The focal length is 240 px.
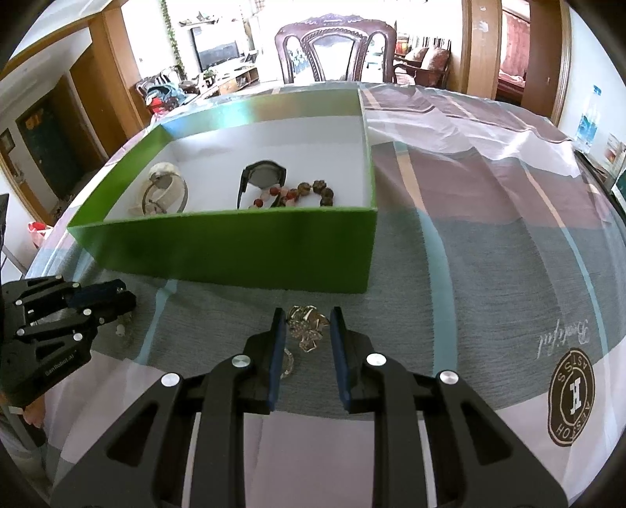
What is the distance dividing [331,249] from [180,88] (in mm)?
3391

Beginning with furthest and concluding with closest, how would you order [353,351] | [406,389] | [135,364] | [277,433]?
1. [135,364]
2. [277,433]
3. [353,351]
4. [406,389]

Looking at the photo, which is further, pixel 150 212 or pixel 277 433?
pixel 150 212

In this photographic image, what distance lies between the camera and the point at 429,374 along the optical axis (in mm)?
116

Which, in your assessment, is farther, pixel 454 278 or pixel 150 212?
pixel 150 212

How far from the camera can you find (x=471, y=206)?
190 mm

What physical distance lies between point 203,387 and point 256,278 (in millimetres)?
93

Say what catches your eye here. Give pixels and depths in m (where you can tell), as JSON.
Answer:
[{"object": "small gold-and-crystal brooch", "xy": [307, 326], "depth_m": 0.132}, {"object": "brown bead bracelet", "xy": [306, 189]}]

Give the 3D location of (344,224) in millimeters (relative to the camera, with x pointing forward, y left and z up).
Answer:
(105, -15, 13)

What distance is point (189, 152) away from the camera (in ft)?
0.98

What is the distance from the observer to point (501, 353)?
11.0 centimetres

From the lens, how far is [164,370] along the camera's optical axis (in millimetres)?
133

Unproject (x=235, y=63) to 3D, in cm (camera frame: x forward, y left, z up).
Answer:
(340.5, 144.5, 369.3)

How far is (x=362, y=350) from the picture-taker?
8.4cm

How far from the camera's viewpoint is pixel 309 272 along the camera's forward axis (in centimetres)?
14.0

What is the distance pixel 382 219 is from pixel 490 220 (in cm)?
10.9

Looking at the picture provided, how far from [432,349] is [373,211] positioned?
0.09 m

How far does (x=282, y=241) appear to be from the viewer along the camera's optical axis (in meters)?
0.12
